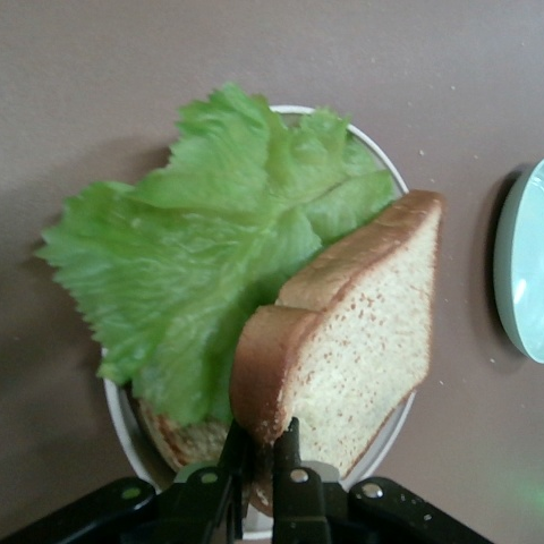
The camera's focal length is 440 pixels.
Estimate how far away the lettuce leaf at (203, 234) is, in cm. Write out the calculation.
Real size ≈ 11.0 cm
Edge pixels: (100, 376), (285, 124)
Size in pixels = √((285 - 100)² + (376 - 124)²) = 313 px
Depth = focal length × real size / size in pixels = 440 × 11.0 / 313 = 15.5 cm
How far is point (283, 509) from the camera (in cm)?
9.9
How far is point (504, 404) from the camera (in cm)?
43.0
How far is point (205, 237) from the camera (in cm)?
15.1
